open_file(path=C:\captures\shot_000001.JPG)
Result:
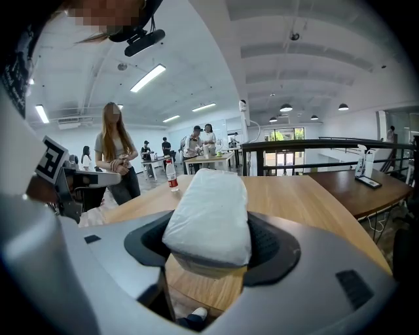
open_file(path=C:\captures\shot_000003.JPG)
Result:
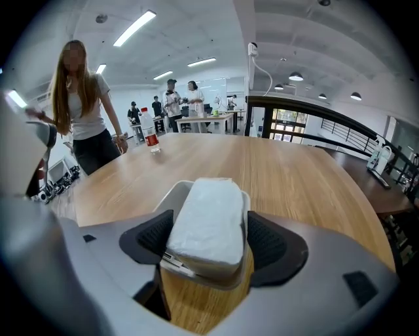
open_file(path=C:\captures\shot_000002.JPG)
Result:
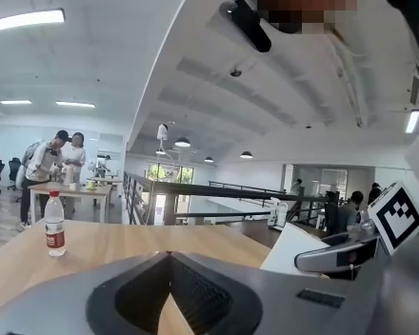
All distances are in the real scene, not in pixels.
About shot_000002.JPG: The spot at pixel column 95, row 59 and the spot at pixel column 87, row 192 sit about 10.7 feet from each other.
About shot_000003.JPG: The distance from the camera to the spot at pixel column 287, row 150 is 1.3 feet.
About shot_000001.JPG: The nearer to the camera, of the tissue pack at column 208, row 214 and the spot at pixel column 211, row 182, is the tissue pack at column 208, row 214.
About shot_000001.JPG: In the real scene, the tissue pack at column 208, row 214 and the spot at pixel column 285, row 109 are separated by 15.1 feet, point to point.
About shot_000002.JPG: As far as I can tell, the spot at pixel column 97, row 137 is 12.6 feet from the camera.
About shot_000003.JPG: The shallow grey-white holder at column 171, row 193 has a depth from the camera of 0.5 feet.
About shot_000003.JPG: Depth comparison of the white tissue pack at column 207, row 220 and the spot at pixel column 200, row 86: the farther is the spot at pixel column 200, row 86.
